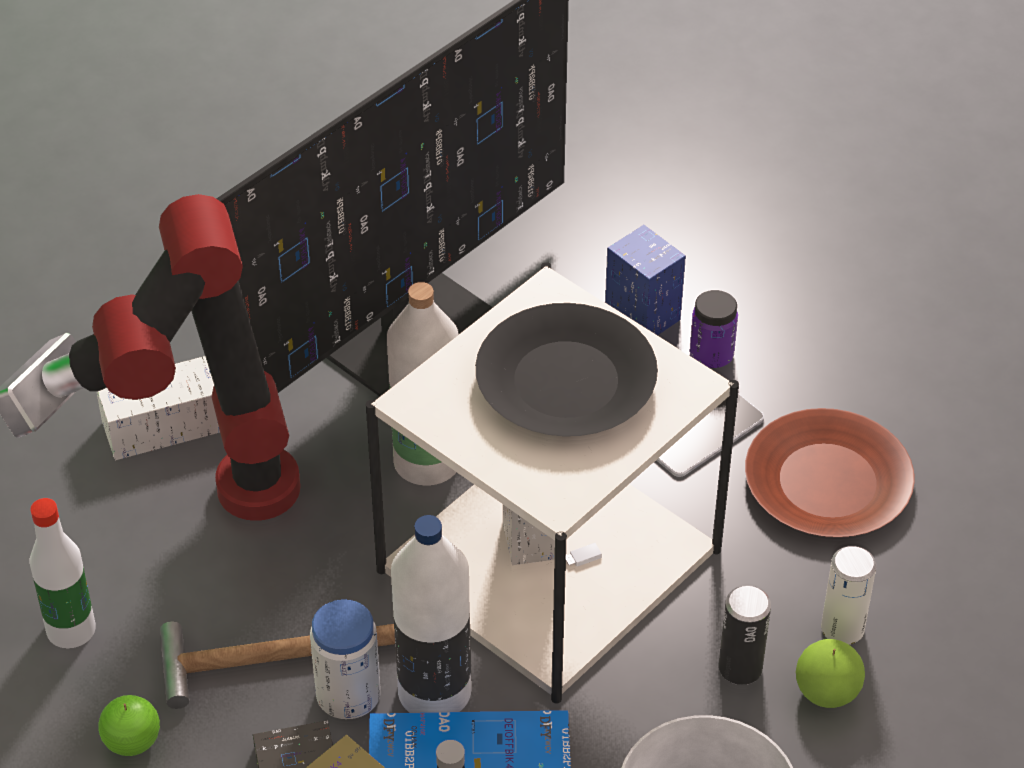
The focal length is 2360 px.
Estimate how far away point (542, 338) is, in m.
2.777
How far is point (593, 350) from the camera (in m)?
2.768
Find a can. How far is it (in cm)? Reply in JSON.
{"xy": [744, 635], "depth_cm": 274.9}
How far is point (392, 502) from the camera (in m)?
3.018
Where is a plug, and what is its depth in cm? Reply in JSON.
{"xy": [584, 555], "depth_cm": 293.0}
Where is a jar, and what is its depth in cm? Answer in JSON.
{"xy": [345, 659], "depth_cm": 269.9}
